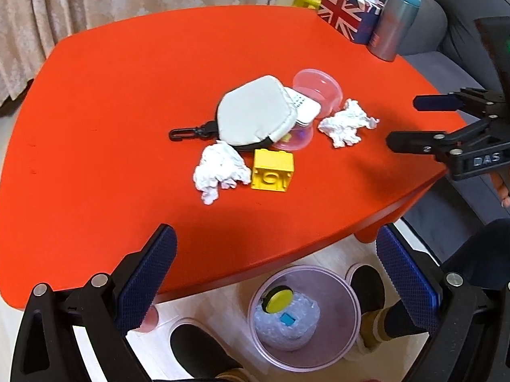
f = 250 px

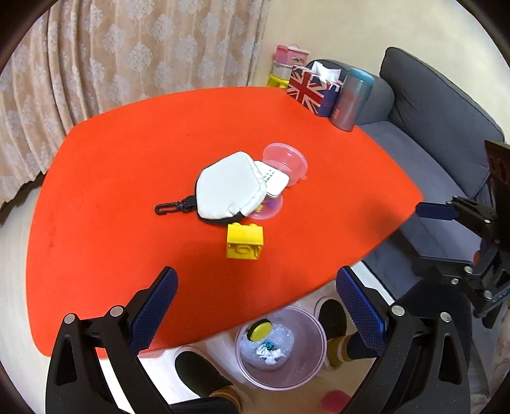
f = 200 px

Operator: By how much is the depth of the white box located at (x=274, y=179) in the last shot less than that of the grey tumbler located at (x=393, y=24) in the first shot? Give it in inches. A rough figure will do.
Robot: 7 in
